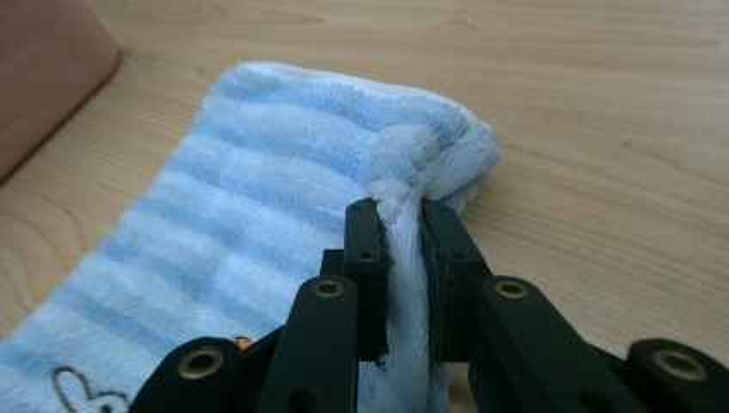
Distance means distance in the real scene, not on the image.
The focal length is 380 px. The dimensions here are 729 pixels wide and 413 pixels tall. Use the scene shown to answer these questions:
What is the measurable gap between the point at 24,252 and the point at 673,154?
25.9 centimetres

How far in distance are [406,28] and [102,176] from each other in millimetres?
166

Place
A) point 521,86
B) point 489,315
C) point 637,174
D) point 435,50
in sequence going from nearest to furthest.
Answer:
point 489,315, point 637,174, point 521,86, point 435,50

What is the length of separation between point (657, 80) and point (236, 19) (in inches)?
8.60

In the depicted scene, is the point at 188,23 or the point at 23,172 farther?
the point at 188,23

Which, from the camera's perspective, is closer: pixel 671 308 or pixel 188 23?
pixel 671 308

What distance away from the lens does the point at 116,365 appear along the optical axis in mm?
86

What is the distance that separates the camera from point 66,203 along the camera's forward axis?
0.574ft

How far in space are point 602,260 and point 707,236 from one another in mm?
30

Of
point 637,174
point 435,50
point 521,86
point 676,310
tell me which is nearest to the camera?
point 676,310

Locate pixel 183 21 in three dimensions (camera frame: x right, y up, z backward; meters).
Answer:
(-0.117, 0.120, -0.241)

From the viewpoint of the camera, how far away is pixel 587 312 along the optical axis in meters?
0.105

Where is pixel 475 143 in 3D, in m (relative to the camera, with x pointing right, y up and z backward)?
(0.027, 0.015, -0.092)

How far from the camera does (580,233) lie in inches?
4.58

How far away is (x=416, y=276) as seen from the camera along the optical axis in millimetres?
82

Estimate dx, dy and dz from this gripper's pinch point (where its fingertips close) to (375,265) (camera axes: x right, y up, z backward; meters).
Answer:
(-0.006, -0.005, 0.039)

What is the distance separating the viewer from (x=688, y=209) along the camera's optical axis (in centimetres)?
11.3

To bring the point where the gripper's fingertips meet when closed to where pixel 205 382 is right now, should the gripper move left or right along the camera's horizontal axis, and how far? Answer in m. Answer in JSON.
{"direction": "left", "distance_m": 0.031}

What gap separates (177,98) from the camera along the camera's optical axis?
198 mm

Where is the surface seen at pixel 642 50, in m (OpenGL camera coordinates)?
(0.111, 0.062, -0.148)

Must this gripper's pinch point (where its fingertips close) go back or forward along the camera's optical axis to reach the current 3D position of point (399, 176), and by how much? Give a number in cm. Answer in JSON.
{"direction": "back", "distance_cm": 2.1}

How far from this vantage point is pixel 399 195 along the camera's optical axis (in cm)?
9.0

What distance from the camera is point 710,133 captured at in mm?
124

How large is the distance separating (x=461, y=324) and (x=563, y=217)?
0.068 meters

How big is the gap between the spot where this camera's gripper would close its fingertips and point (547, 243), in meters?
0.049

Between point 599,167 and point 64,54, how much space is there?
0.848 ft

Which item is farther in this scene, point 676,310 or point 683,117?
point 683,117
